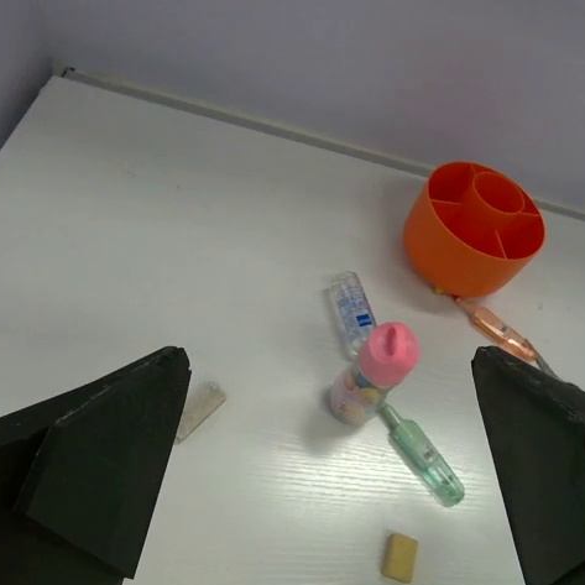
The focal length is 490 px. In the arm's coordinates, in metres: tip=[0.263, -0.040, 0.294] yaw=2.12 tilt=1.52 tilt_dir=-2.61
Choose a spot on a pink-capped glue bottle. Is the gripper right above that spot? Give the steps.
Pink-capped glue bottle: pixel (387, 358)
Going straight down, the gripper lands at: (236, 534)
Error right in the image ≈ 0.084 m
Error up in the image ≈ 0.101 m
Image right, in the arm's axes = (cos(yaw), sin(yaw)) = (cos(2.12), sin(2.12)) = (-0.522, 0.853)
Image up, in the arm's axes = (-sin(yaw), cos(yaw)) = (-0.853, -0.522)
Move = error right * image right + error up * image up = 0.084 * (-0.522, 0.853) + 0.101 * (-0.853, -0.522) = (-0.130, 0.019) m
Target = tip + move = (0.263, -0.040) + (-0.130, 0.019) = (0.133, -0.021) m
Length of the move = sqrt((-0.130)^2 + 0.019^2) = 0.131 m
Lined up (within 0.02 m)? 0.131 >= 0.02, so no
